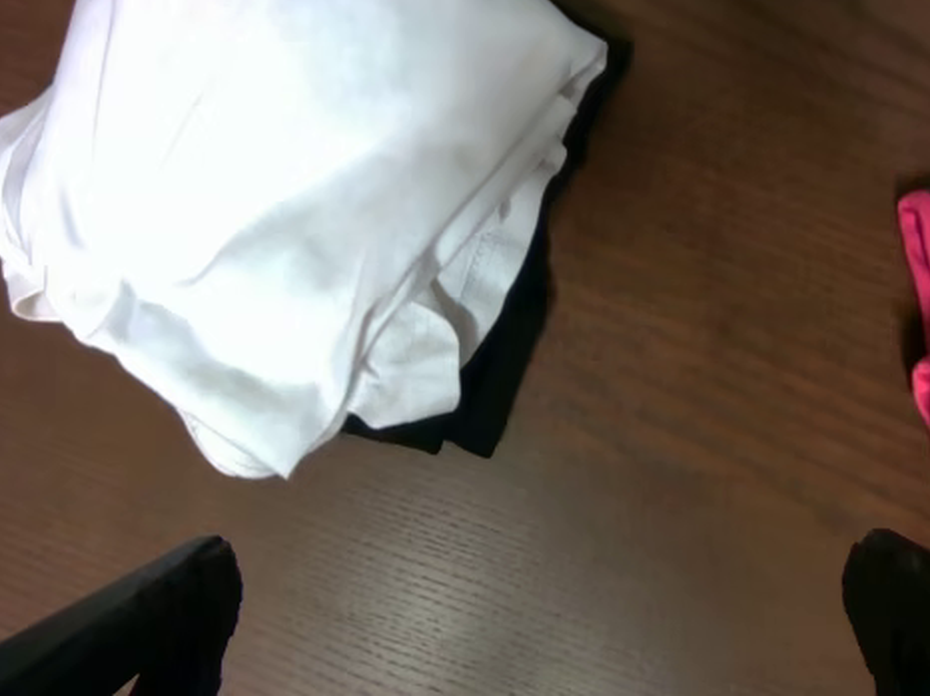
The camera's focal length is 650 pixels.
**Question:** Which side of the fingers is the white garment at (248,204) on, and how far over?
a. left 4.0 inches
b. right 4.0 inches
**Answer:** a.

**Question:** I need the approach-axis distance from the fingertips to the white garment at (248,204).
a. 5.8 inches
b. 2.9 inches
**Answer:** a.

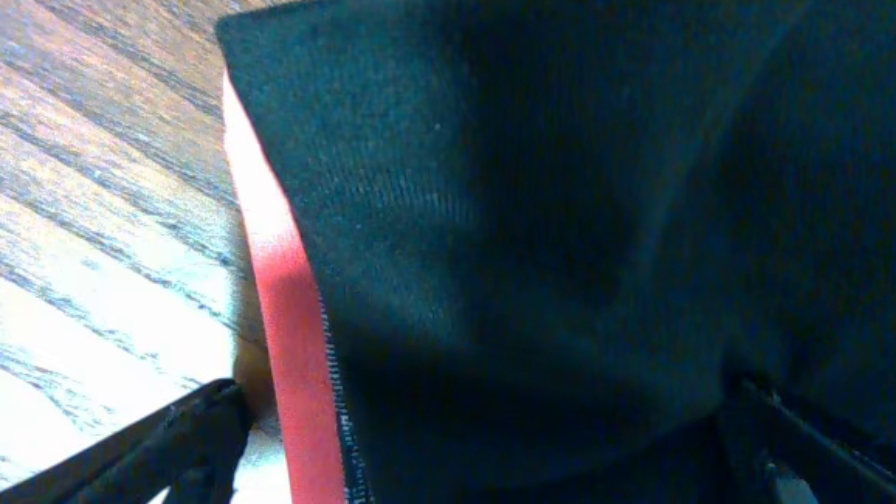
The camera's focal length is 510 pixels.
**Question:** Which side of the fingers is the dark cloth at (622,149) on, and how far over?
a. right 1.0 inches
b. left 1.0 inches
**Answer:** a.

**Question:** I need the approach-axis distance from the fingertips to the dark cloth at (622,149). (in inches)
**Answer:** 0.7 inches

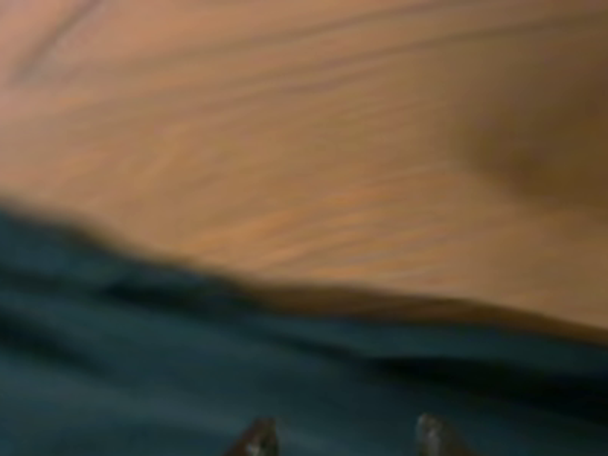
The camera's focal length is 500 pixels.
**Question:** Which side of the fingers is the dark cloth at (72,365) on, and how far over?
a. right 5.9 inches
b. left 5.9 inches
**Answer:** b.

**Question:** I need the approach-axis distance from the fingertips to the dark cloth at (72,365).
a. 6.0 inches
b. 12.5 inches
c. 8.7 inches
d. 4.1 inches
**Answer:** a.

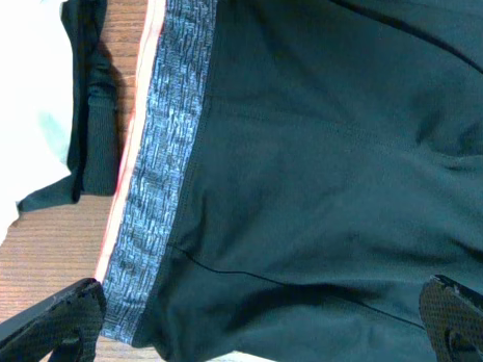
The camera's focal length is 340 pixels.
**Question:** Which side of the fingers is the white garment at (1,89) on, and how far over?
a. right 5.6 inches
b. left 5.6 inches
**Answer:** b.

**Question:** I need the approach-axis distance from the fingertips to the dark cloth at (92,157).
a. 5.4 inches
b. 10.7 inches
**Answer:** a.

